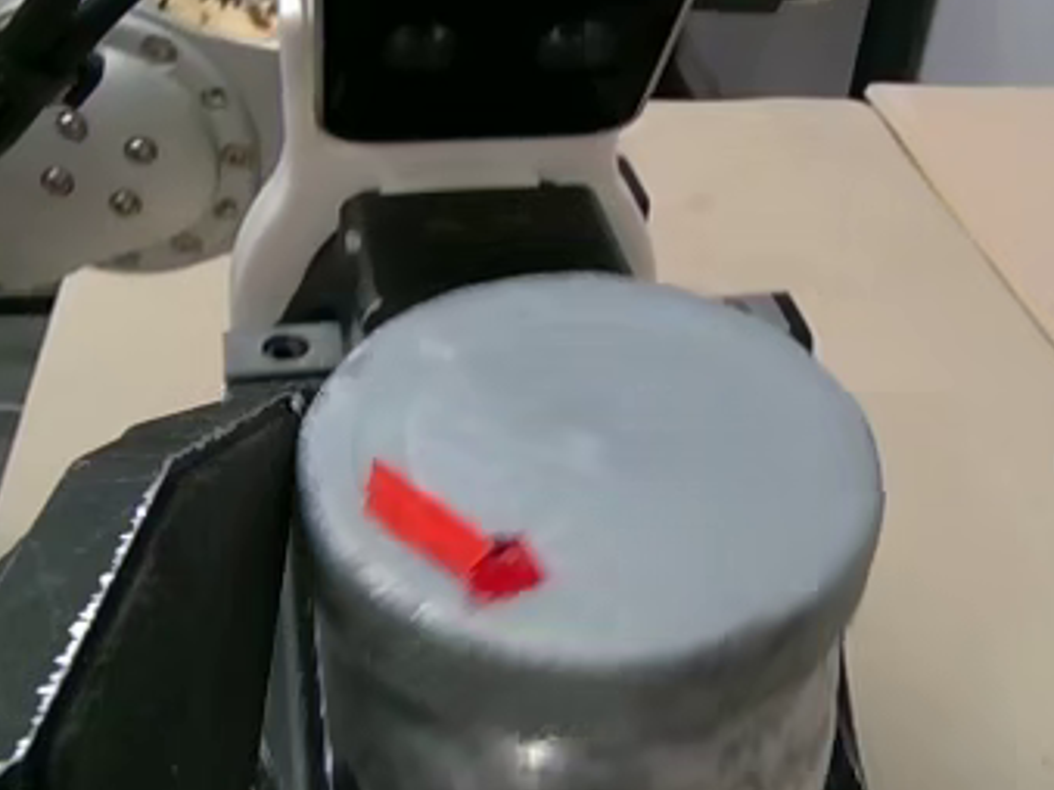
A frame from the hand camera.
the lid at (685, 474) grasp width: 4 centimetres
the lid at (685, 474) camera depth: 9 centimetres
